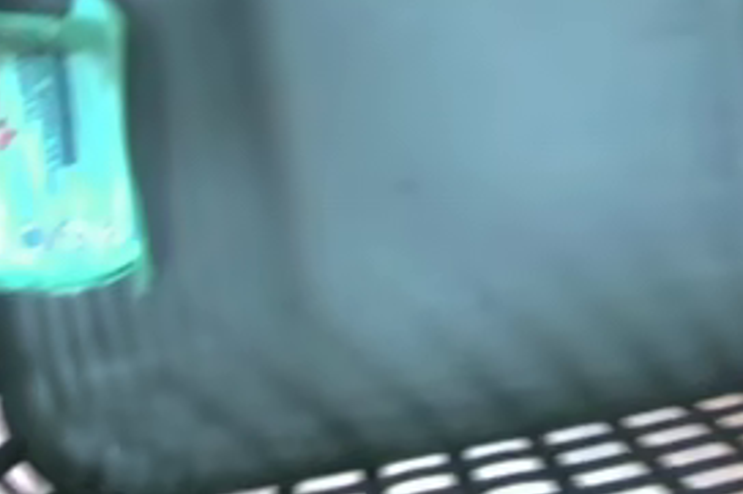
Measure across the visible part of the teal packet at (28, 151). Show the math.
True size ≈ 10.6 cm
Edges: (15, 12), (43, 292)
Size in the image = √((43 - 15)² + (292 - 12)²) = 281 px
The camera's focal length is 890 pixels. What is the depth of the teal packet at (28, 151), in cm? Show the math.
Distance = focal length · true size / size in the image = 890 · 10.6 / 281 = 33.6 cm
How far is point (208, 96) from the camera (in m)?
0.378
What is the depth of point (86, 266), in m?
0.338
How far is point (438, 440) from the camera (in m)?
0.397
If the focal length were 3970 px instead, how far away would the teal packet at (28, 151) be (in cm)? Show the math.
Distance = focal length · true size / size in the image = 3970 · 10.6 / 281 = 149.8 cm
